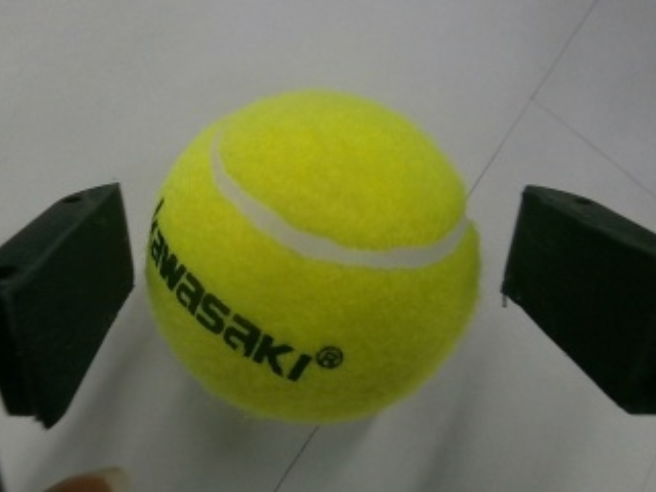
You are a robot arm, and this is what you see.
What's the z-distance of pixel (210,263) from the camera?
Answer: 2.6 inches.
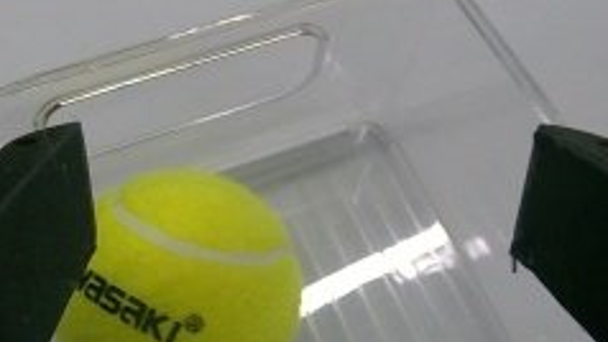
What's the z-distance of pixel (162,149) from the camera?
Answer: 8.2 inches.
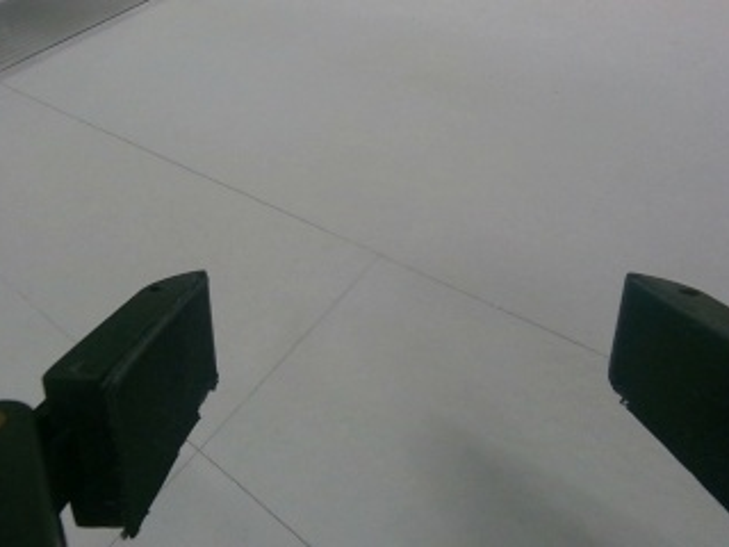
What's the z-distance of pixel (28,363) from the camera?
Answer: 7.1 inches.
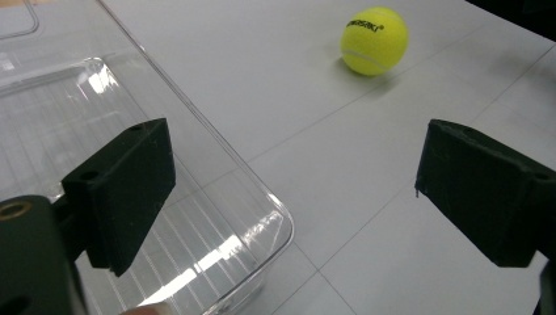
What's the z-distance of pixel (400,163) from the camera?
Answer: 9.7 inches.
